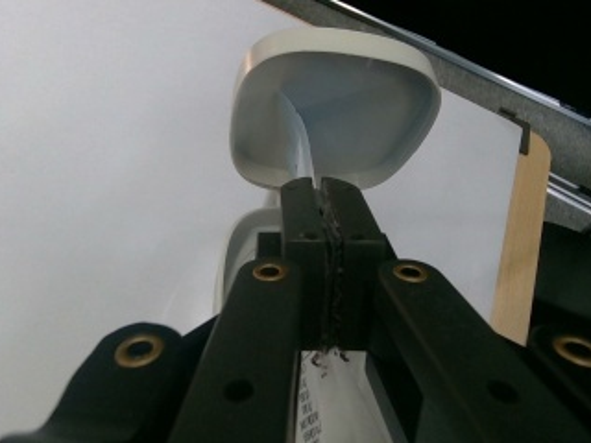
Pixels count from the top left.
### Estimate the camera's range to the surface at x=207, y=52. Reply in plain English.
About 36 cm from the camera.

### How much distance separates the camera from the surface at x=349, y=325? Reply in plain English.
The depth is 9 cm.

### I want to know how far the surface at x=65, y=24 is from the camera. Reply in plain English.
It's roughly 34 cm from the lens.

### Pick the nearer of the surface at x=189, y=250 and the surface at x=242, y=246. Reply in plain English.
The surface at x=242, y=246 is in front.

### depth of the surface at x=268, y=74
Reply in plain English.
Roughly 13 cm from the viewpoint.

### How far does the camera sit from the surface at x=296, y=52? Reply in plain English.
Its depth is about 12 cm.

